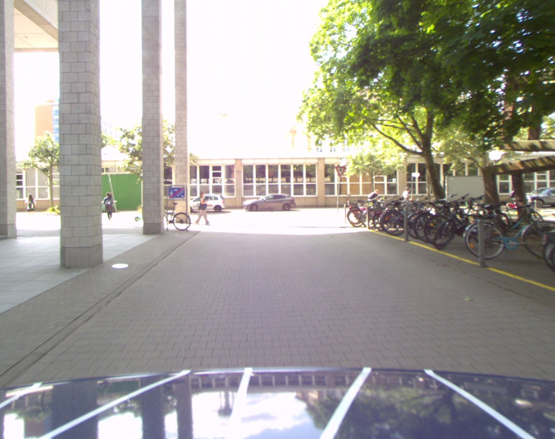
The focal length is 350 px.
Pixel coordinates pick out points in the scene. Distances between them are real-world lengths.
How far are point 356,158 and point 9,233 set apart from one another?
78.7 feet

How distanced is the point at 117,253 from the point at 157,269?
7.60 ft

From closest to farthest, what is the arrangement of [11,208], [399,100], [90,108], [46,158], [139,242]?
[90,108] → [399,100] → [139,242] → [11,208] → [46,158]

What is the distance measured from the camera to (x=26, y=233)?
558 inches

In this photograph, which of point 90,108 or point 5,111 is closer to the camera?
point 90,108

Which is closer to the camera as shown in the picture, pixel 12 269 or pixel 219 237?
pixel 12 269

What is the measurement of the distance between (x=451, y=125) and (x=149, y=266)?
699 centimetres

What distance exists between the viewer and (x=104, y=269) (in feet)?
23.2

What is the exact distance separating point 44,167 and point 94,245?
3166cm

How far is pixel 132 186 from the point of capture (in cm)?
3215

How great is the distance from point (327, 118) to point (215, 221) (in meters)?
9.41

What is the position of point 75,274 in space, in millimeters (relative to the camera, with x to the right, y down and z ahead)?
(-3903, 1056, 6587)

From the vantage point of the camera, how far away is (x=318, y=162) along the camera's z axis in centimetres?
3274

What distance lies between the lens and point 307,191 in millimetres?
34467

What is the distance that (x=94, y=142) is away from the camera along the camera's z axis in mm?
6699

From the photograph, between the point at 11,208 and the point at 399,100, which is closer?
the point at 399,100

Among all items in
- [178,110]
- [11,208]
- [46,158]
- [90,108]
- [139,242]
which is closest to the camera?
[90,108]

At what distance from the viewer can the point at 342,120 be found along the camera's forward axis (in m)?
12.8

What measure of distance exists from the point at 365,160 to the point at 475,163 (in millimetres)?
9632

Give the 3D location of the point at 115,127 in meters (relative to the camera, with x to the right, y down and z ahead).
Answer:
(-13.37, -7.57, 27.63)

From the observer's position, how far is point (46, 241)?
11.9m

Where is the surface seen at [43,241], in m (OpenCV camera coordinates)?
(-8.24, 0.79, 11.83)

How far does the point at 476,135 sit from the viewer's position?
8157 mm
